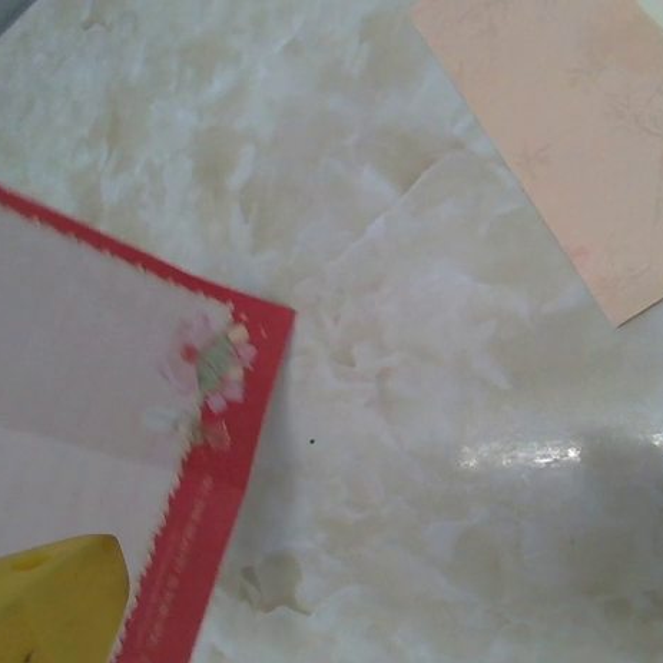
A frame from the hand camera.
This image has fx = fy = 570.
What's the remaining forward stroke to the envelope @ (642, 143)?
About 121 millimeters.
Up or down from the gripper's aim in the wrist cam: how far to the envelope @ (642, 143)?
Just 54 millimeters up.
Q: lateral offset of the envelope @ (642, 143) from the end effector's fingertips.
Something like 78 millimeters to the right.
